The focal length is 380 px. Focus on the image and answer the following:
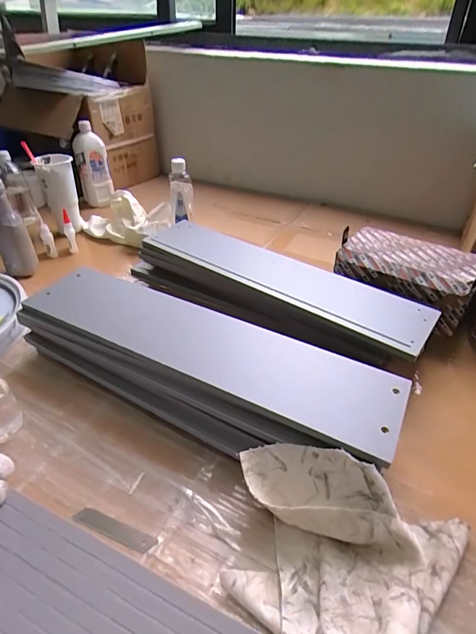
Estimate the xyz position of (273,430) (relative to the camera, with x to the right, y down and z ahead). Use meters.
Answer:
(0.042, 0.132, 0.449)

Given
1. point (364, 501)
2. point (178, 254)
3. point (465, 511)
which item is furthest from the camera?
point (178, 254)

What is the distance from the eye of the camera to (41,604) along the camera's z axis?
27.3 centimetres

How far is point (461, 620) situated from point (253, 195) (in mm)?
1140

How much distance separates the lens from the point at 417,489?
1.556 ft

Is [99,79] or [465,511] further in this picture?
[99,79]

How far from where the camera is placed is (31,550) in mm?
300

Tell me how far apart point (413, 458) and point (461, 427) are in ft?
0.36

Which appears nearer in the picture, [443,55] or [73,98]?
[443,55]

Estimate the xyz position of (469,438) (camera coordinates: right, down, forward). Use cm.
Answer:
(32.9, 17.3, 54.6)

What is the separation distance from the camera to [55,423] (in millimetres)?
542

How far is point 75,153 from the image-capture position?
111.4cm

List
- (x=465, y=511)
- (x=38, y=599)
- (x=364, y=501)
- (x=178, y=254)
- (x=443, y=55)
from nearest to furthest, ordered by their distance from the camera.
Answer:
(x=38, y=599) → (x=364, y=501) → (x=465, y=511) → (x=178, y=254) → (x=443, y=55)

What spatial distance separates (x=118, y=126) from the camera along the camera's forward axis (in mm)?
1178

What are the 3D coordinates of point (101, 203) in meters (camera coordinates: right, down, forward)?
(-0.419, -0.346, 1.177)

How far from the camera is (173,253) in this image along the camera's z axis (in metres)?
0.78

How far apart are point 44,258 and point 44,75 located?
1.911 feet

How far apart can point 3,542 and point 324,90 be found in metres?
1.41

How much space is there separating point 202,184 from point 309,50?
20.68 inches

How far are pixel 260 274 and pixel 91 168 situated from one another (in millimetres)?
681

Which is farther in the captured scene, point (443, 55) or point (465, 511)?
point (443, 55)

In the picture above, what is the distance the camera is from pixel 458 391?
0.61m

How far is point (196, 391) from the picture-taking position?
1.621 ft
